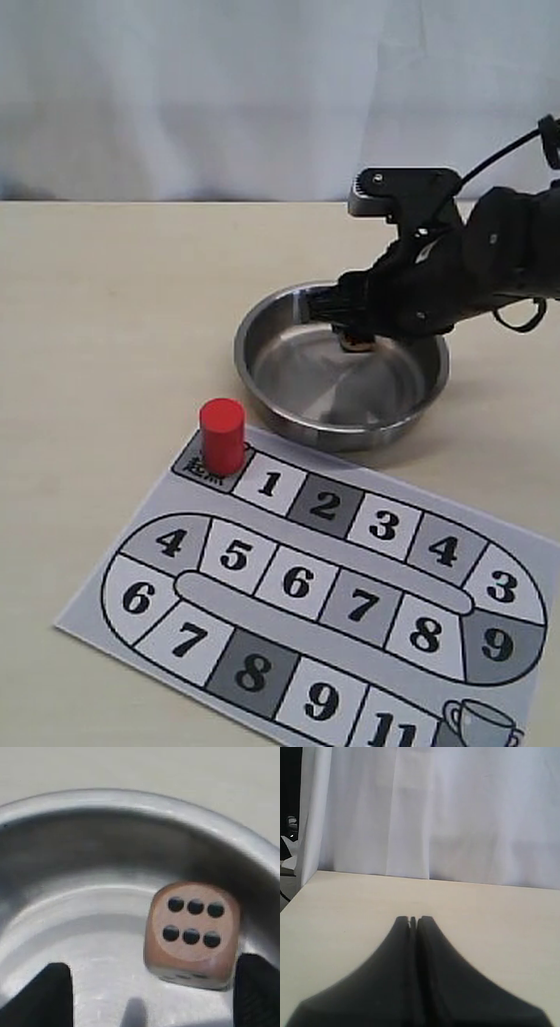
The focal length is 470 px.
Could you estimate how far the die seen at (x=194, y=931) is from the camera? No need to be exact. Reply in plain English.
Somewhere near 144 millimeters.
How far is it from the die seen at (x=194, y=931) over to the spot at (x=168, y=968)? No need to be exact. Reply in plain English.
About 15 millimeters.
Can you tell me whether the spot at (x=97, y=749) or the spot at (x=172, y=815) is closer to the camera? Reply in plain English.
I'd say the spot at (x=172, y=815).
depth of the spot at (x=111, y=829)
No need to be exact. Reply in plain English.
Maybe 155 millimeters.
